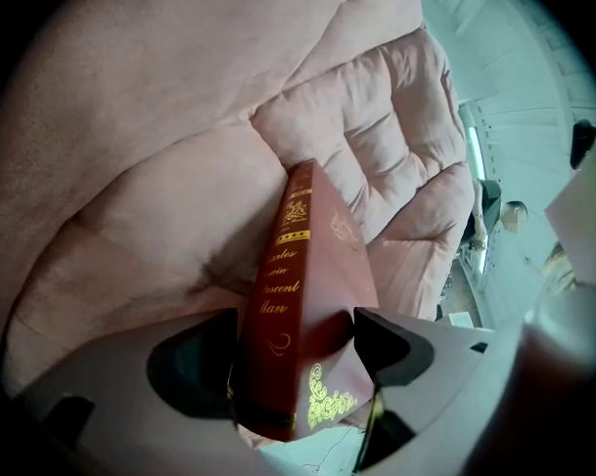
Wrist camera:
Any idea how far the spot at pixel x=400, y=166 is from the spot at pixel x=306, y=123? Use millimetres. The vector from the spot at pixel x=400, y=166 to the spot at pixel x=306, y=123 has a length of 226 mm.
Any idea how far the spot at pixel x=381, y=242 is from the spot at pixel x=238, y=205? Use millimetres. The vector from the spot at pixel x=381, y=242 to the spot at pixel x=238, y=205 has a length of 321 mm.
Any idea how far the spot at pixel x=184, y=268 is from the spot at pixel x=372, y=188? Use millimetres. The vector from the spot at pixel x=184, y=268 to the spot at pixel x=372, y=188 has a length of 332 mm.
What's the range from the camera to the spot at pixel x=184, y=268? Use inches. In this image, the depth of the spot at pixel x=184, y=268 is roughly 3.3 in.
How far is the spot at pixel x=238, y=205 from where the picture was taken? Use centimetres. The spot at pixel x=238, y=205 is at a depth of 12.3 cm.
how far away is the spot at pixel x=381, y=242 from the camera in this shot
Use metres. The spot at pixel x=381, y=242 is at a depth of 0.323 m.
